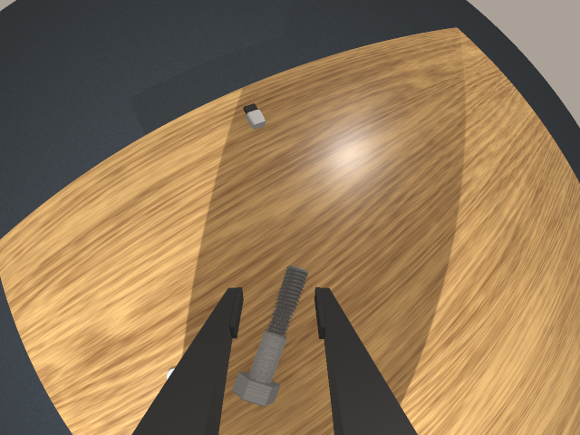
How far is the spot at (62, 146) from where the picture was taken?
118.5 centimeters

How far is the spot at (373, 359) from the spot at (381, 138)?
24.3 centimeters

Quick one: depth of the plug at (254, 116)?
28.7 centimeters

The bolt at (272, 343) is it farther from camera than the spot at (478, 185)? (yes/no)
No

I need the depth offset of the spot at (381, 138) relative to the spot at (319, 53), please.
-132.6 centimeters

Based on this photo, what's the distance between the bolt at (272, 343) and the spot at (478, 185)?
32.5 centimeters

